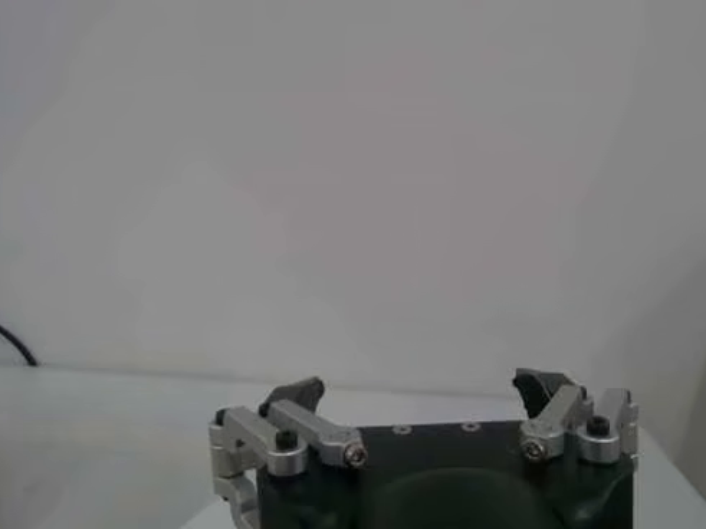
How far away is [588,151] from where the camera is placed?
18.33 inches

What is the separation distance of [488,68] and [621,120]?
144 mm

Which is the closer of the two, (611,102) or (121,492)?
(121,492)

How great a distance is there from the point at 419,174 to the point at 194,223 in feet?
0.828

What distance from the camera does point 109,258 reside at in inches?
22.40

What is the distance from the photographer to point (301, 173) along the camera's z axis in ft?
1.684

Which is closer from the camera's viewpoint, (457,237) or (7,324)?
(457,237)

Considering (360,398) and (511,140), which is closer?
(511,140)

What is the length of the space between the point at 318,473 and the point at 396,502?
1.07 inches

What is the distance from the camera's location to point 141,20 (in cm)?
50.1

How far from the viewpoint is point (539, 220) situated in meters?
0.489

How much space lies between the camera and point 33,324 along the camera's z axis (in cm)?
60.6

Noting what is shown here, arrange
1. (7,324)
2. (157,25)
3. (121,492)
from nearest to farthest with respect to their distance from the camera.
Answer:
1. (121,492)
2. (157,25)
3. (7,324)

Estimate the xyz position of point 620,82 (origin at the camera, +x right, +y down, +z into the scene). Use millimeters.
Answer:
(263, -179, 447)

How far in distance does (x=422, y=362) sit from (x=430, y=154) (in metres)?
0.235

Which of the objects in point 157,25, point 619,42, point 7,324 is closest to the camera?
point 619,42

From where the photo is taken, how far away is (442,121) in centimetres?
48.0

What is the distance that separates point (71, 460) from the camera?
1.422ft

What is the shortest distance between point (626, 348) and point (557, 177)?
0.694 ft

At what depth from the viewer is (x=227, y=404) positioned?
53.2 centimetres

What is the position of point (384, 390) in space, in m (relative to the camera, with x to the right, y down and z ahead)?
(0.038, 0.149, 0.562)

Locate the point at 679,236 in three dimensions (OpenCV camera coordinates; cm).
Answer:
(34.5, -3.0, 47.2)

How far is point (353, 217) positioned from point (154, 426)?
29.0 centimetres
